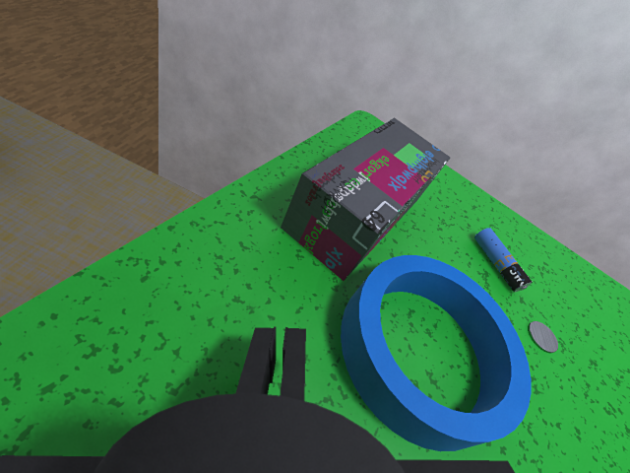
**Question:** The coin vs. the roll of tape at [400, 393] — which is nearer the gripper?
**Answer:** The roll of tape.

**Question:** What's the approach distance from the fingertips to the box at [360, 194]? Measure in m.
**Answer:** 0.056 m.

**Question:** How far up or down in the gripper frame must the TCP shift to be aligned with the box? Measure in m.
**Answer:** Up: 0.056 m.

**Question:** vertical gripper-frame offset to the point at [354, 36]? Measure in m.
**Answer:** Up: 0.212 m.

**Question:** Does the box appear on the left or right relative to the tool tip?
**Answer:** Right.

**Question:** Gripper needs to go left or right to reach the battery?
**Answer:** Right.

